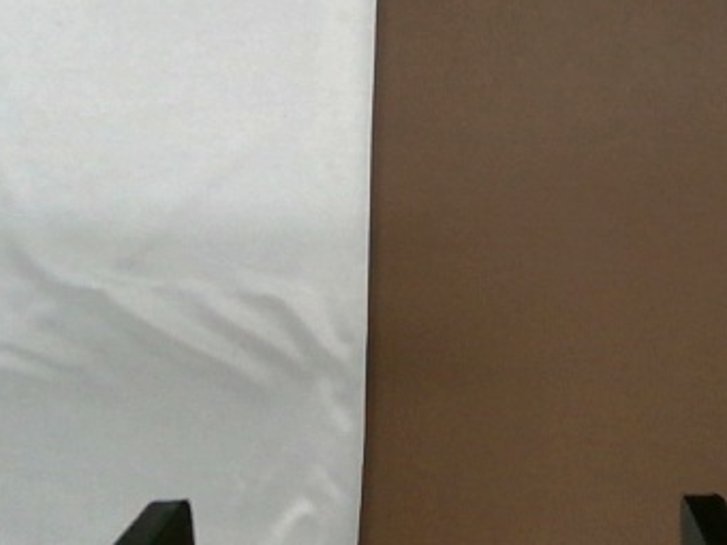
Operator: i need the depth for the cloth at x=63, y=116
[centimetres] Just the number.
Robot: 62.3
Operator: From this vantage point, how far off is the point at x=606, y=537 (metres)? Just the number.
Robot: 0.633
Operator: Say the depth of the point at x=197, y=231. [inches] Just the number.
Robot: 24.7
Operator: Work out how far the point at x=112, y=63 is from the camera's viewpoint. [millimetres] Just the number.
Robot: 612
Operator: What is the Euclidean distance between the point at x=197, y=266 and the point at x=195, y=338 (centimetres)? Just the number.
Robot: 5.4
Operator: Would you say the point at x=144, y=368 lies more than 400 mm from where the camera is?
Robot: Yes.
